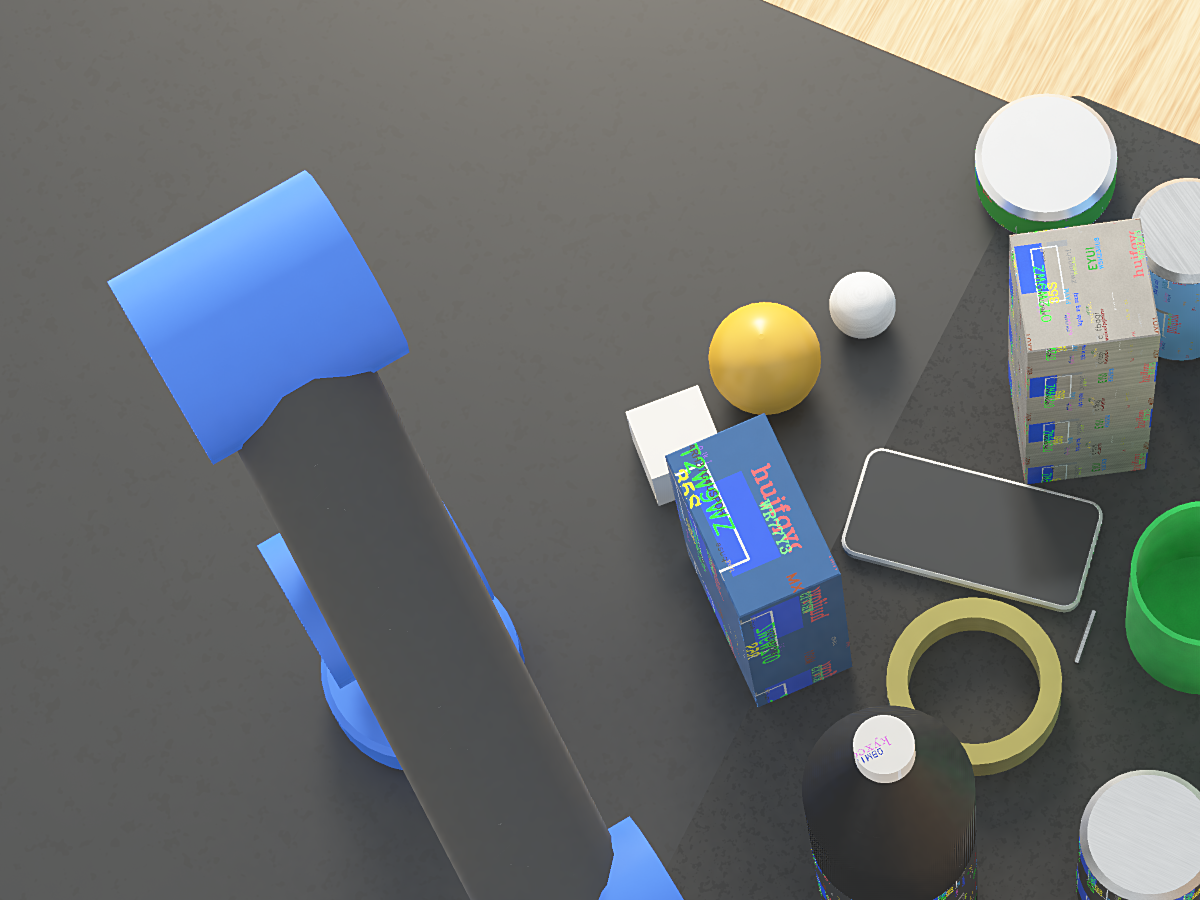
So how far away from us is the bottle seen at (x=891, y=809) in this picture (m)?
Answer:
Roughly 1.78 m.
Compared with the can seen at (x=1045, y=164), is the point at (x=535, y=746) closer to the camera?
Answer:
Yes.
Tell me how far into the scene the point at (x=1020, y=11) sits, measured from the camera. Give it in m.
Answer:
Roughly 2.96 m.
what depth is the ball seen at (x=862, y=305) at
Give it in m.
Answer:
Roughly 2.14 m.
